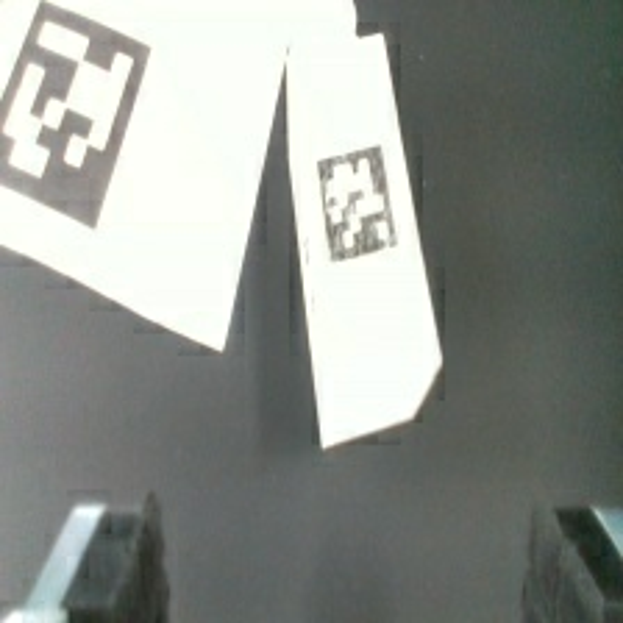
Work out how far pixel <98, 374> is from the camera's viewpoint. Answer in inches. A rough figure will do. Use a full sentence.
Along the camera's viewing axis, pixel <98, 374> is 6 inches out.
Work out how far pixel <218, 538> is from the camera's viewpoint. Answer in inches. A rough figure will do. Use a full sentence.
Along the camera's viewing axis, pixel <218, 538> is 5 inches out.
Work out how far pixel <76, 485> is from the camera's viewpoint. Answer in inches. A rough figure will do. Use a full sentence.
Along the camera's viewing axis, pixel <76, 485> is 5 inches out.
